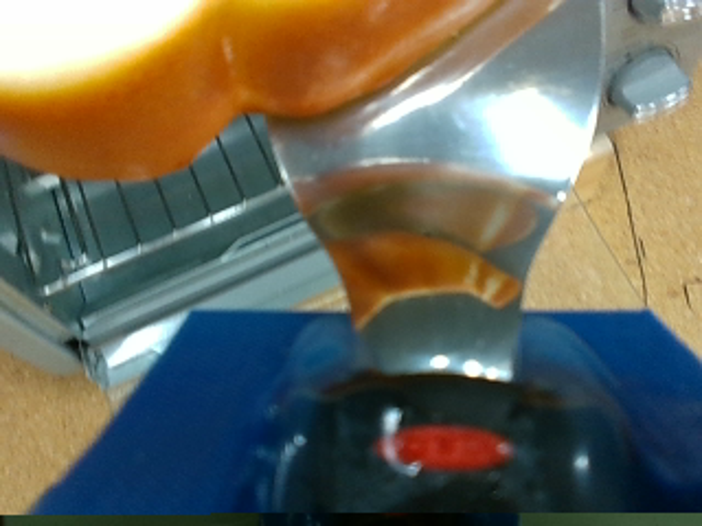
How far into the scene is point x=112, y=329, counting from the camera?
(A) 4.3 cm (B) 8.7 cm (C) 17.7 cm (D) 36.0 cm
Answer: D
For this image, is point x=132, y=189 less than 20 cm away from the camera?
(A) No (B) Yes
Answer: A
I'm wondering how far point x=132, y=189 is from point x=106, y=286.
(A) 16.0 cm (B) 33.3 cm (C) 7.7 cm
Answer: C
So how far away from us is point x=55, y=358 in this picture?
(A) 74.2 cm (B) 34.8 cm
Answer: B
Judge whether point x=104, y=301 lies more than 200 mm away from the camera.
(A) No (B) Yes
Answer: B
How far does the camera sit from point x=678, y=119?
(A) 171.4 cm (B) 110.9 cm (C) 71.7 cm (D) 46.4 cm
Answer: D
